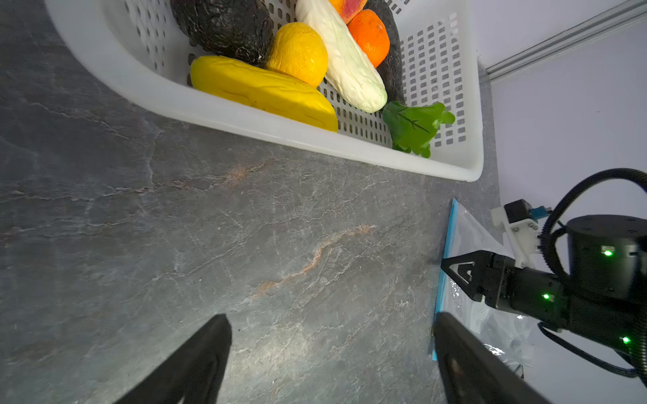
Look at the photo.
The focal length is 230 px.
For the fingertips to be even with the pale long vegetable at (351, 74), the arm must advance 20 centimetres.
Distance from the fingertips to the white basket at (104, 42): 13 centimetres.
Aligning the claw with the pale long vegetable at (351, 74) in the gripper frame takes 3 centimetres to the right and 9 centimetres up.
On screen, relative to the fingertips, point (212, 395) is lower.
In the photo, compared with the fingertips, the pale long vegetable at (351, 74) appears higher.
